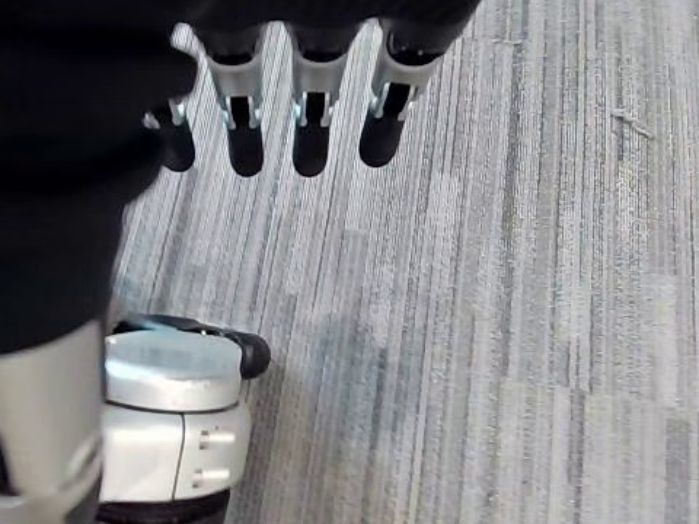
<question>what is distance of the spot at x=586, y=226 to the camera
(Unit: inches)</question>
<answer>That's 23 inches.</answer>
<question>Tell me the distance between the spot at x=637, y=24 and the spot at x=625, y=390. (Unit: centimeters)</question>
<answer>Best guess: 49 centimeters.</answer>
